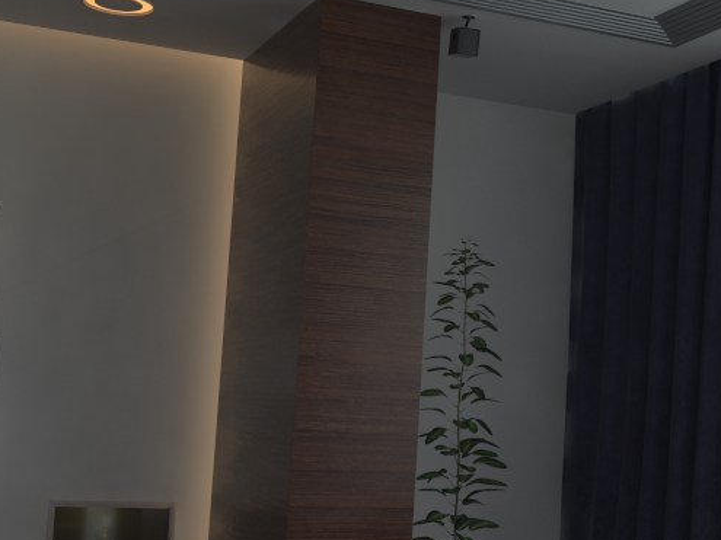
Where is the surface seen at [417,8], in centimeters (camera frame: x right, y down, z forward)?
(20, -94, 459)

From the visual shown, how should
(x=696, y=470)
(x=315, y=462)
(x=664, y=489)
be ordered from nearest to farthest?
(x=315, y=462), (x=696, y=470), (x=664, y=489)

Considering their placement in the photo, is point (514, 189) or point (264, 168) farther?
point (514, 189)

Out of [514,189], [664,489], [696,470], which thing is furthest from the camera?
[514,189]

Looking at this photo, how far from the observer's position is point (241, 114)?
5.43 meters

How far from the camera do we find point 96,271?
5324 millimetres

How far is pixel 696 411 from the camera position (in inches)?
195

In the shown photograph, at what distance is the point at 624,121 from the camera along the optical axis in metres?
5.61

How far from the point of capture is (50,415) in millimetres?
5218

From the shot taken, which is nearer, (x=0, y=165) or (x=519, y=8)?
(x=519, y=8)

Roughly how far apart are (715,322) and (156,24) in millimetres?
2438

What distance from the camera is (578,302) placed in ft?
19.2

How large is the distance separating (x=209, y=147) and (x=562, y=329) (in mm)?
1809

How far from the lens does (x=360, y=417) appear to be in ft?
14.5

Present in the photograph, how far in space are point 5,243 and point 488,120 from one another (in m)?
2.17

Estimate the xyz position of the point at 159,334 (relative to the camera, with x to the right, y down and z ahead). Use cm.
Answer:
(-83, 26, 539)

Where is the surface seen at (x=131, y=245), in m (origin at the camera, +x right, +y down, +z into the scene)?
(-0.94, -0.10, 5.38)

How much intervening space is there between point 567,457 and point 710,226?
1436mm

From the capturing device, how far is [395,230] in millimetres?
4531

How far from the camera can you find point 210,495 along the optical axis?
17.8 ft

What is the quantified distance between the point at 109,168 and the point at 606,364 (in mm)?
2257

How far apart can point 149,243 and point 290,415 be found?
1.34 meters

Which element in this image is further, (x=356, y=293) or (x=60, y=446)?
(x=60, y=446)
